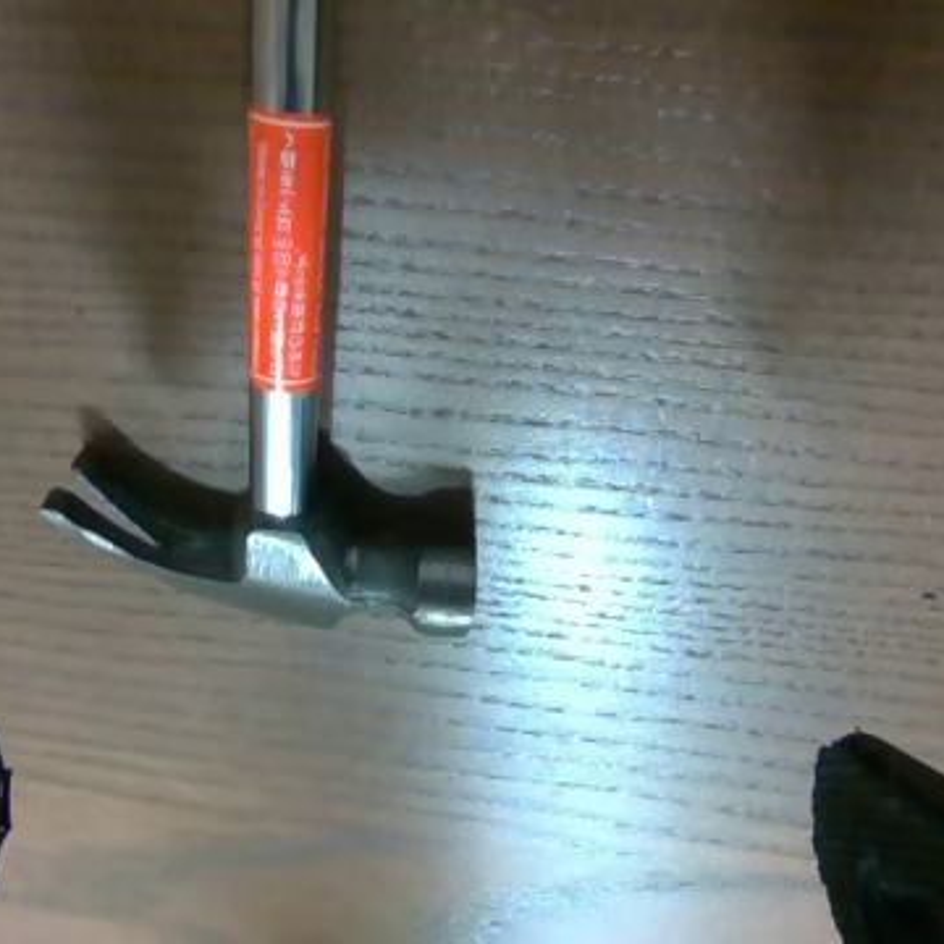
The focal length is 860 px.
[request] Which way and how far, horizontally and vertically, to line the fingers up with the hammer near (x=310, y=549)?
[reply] Move 1.4 cm to the left and 0.7 cm up to align with the hammer near (x=310, y=549).
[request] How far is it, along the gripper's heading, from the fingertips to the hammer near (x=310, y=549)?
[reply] 3.8 cm more.
